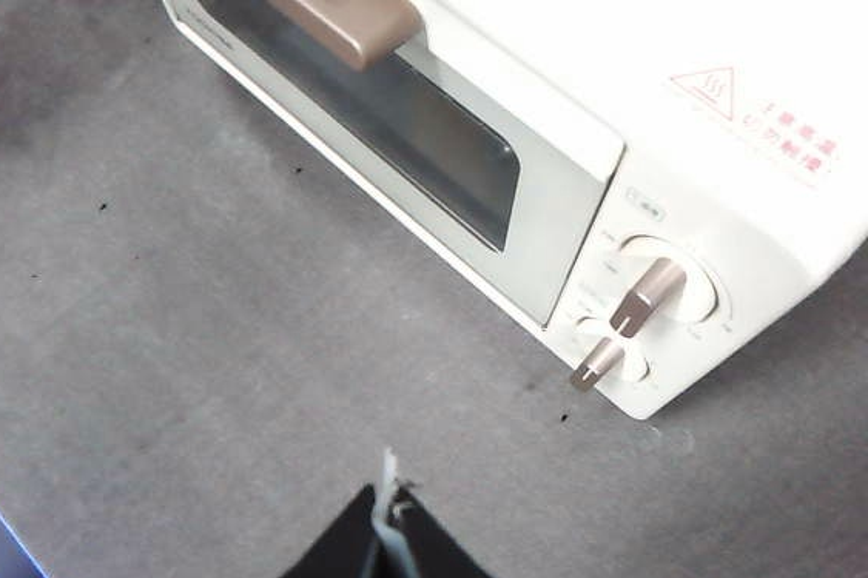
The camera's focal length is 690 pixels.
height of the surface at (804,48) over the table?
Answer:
206 mm.
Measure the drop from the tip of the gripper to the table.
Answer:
232 mm.
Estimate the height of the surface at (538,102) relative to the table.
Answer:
185 mm.
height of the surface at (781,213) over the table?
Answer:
201 mm.
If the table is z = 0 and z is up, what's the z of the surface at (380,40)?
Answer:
187 mm.
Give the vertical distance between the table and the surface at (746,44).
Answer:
205 mm.
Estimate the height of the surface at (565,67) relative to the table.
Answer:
200 mm.
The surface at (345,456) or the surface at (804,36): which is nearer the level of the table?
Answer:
The surface at (345,456).
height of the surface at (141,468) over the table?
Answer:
0 mm.
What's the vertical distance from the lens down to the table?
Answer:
368 mm.
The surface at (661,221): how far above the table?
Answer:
175 mm.
